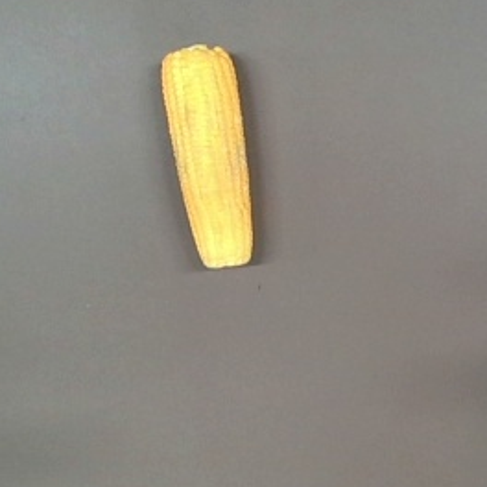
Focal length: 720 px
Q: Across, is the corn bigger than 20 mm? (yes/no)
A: yes
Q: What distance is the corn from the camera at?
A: 483 mm
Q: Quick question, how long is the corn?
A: 153 mm
